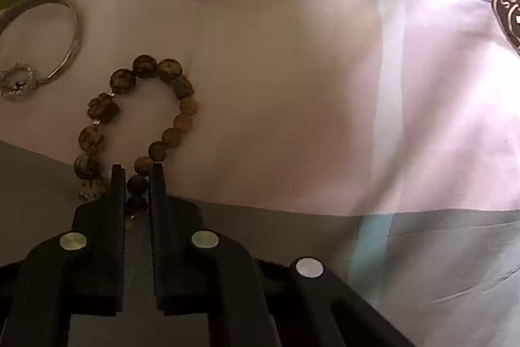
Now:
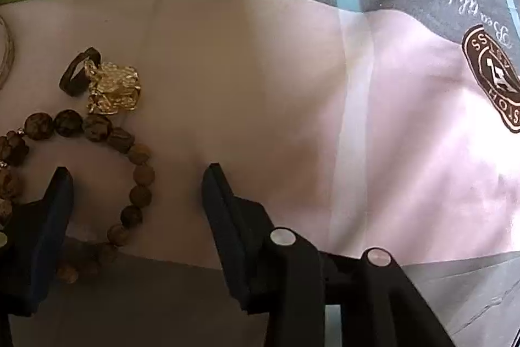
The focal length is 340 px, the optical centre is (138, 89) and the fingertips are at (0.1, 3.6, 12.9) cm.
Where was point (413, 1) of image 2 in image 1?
out of view
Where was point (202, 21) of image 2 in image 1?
out of view
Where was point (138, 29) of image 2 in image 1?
[191, 4]
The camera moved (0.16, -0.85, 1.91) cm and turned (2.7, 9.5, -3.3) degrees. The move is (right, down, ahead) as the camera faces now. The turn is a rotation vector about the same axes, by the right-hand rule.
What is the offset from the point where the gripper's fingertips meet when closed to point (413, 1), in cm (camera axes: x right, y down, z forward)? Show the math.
In image 1: out of view, so can't triangulate
Depth ≈ 14.5 cm
Right of the camera ≈ 16.0 cm
Down from the camera ≈ -5.1 cm
From the fingertips = (right, down, depth) − fingertips = (16.0, -5.1, 14.5) − (0.1, 3.6, 12.9) = (15.9, -8.7, 1.6) cm
Between the fingers? no
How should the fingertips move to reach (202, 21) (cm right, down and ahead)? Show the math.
In image 1: out of view, so can't triangulate
Depth ≈ 15.2 cm
Right of the camera = (x − centre x) × depth ÷ focal length = (202 − 138) × 15.2 ÷ 340 = 2.9 cm
Down from the camera = (y − centre y) × depth ÷ focal length = (21 − 89) × 15.2 ÷ 340 = -3.0 cm
From the fingertips = (right, down, depth) − fingertips = (2.9, -3.0, 15.2) − (0.1, 3.6, 12.9) = (2.8, -6.6, 2.3) cm
Between the fingers? no
